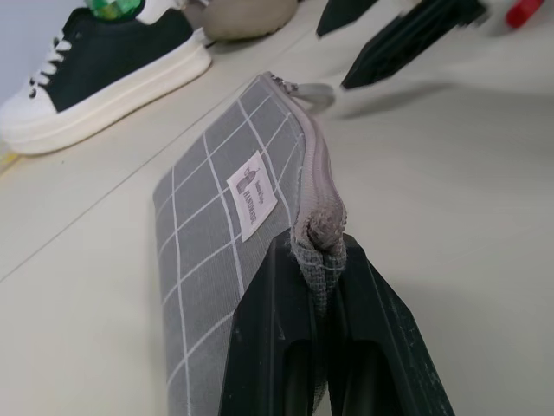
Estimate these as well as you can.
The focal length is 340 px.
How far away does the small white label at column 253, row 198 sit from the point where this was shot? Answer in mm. 146 mm
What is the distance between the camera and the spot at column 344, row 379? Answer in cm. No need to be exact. 6 cm
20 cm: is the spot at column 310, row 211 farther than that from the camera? nope
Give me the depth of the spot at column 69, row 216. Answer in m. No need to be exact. 0.28 m
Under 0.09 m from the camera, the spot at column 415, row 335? yep
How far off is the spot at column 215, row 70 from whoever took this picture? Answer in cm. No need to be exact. 42 cm
